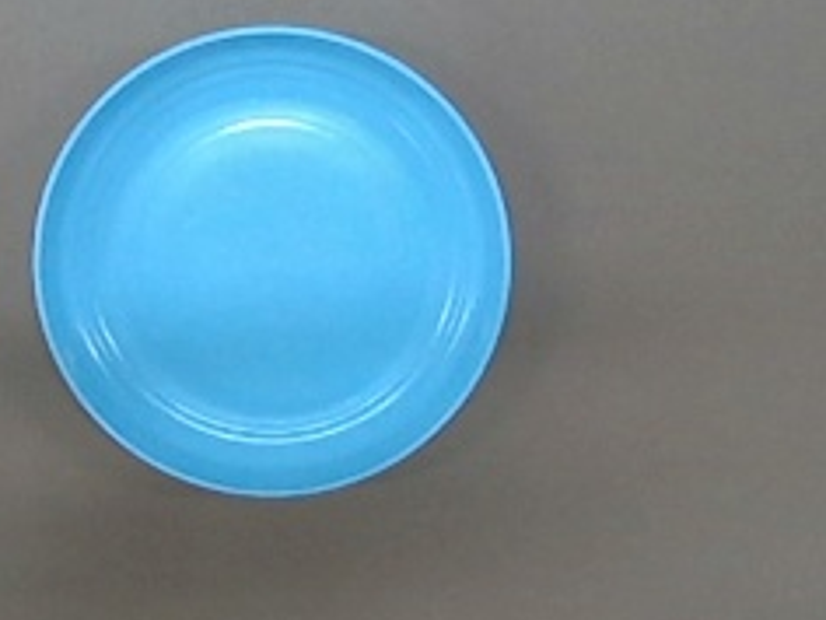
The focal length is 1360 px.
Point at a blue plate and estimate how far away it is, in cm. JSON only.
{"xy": [267, 250], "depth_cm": 57.9}
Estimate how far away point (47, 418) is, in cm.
59.6
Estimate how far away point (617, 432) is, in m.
0.605
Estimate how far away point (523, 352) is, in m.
0.598
